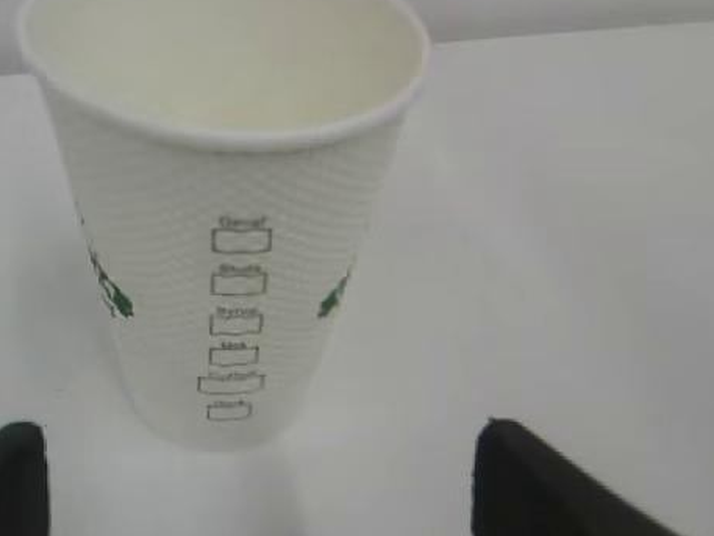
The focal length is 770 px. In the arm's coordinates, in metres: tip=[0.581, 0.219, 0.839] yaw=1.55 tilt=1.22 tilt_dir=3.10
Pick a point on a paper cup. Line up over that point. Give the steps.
Paper cup: pixel (232, 86)
Going straight down, the gripper lands: below the image
Gap right in the image ≈ -0.009 m
Gap up in the image ≈ 0.128 m
Image right, in the arm's axes = (cos(yaw), sin(yaw)) = (cos(1.55), sin(1.55)) = (0.021, 1.000)
Image up, in the arm's axes = (-sin(yaw), cos(yaw)) = (-1.000, 0.021)
Move = gap right × image right + gap up × image up = -0.009 × (0.021, 1.000) + 0.128 × (-1.000, 0.021) = (-0.128, -0.006) m
Goal = tip + move = (0.581, 0.219) + (-0.128, -0.006) = (0.453, 0.213) m
Length of the move = √((-0.128)² + (-0.006)²) = 0.128 m
Already lined up (within 0.02 m)? 0.128 ≥ 0.02, so no
